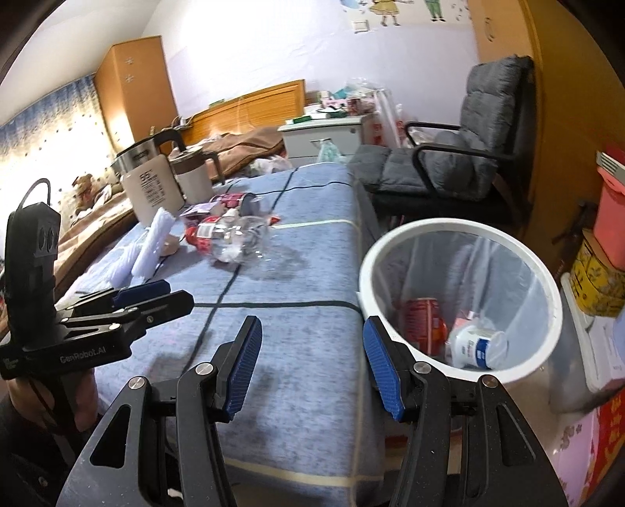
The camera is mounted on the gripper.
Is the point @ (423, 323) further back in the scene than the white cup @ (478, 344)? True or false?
True.
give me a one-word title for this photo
bedroom
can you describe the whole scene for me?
it's a cluttered room with a table under a blue-grey cloth, holding a couple of cups and a clear plastic bottle with a red label. next to it there's a lined white bin with a red can and a white container inside, and a cushioned grey chair sits behind. a bed with a wooden headboard is in the background, and black gripper parts with blue pads reach in from the bottom.
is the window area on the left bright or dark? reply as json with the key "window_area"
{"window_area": "bright"}
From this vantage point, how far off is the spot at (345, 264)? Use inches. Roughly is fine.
~11 inches.
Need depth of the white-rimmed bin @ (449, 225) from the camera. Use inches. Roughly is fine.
~12 inches.
